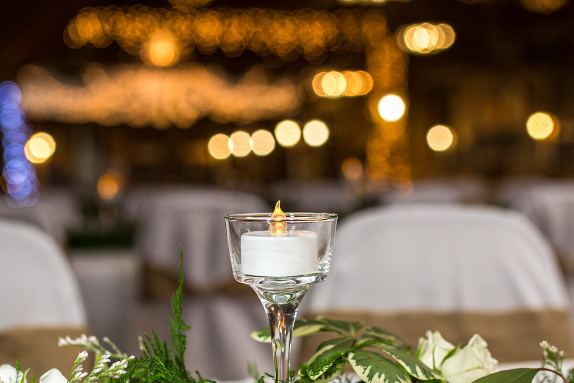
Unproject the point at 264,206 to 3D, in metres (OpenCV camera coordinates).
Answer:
(-0.10, 0.07, 3.59)

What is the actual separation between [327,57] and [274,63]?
1090 millimetres

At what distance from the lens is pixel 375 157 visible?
10746 mm

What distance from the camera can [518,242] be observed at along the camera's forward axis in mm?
1415

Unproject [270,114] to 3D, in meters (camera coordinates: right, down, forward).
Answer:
(-0.34, -1.58, 16.58)

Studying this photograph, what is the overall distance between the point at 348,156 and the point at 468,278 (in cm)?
1677

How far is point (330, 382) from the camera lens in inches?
27.1

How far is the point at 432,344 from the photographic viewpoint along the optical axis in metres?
0.70

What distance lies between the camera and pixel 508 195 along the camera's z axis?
4914mm

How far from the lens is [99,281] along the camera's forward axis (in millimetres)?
2703

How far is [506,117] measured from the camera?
15245mm

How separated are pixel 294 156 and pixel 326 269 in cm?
1814

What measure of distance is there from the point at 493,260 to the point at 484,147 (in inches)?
581

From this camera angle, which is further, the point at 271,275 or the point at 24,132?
the point at 24,132

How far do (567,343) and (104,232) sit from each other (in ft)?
6.62

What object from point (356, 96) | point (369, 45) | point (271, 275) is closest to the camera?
point (271, 275)

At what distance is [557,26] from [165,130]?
31.0 feet

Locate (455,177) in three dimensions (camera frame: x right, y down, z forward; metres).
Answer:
(3.16, -0.25, 14.87)

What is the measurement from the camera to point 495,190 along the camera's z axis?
900 centimetres

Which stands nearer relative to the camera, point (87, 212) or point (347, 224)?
point (347, 224)

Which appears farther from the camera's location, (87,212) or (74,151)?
(74,151)

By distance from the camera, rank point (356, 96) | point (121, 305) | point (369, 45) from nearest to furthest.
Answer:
point (121, 305) < point (369, 45) < point (356, 96)

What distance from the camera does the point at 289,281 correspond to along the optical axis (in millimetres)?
564
